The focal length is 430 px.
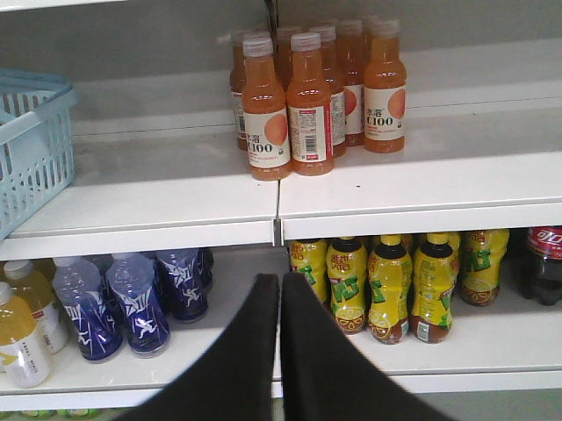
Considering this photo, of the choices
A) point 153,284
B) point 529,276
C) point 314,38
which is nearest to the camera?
point 314,38

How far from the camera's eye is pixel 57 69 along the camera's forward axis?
82.4 cm

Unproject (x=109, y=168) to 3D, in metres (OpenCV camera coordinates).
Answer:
(-0.290, -0.048, 0.747)

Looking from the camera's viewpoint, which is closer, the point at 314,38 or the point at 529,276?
the point at 314,38

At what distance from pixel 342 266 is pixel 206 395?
649mm

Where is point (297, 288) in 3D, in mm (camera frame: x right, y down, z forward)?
(4, 22, 105)

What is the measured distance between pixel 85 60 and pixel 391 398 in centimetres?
88.8

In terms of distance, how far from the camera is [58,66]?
32.40 inches

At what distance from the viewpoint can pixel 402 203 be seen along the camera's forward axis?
554 mm

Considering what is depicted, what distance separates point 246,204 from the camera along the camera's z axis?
59.2 centimetres

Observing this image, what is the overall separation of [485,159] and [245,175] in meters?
0.36

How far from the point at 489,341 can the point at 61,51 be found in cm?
90.9

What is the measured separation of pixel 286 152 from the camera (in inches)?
25.34

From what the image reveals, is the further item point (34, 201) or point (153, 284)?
point (153, 284)

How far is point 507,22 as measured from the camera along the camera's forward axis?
0.76 m

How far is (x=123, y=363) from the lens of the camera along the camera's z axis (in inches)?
29.68

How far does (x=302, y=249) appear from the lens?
28.59 inches

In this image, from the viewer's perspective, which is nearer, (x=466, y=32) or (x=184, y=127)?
(x=466, y=32)

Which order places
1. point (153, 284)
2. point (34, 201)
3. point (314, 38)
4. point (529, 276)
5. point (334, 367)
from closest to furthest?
point (334, 367), point (314, 38), point (34, 201), point (153, 284), point (529, 276)

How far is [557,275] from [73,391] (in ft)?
2.72

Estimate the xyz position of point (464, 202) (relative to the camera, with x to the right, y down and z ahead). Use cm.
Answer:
(23.2, 0.7, 54.4)

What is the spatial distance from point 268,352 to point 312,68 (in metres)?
0.55

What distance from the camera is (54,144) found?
0.67 metres
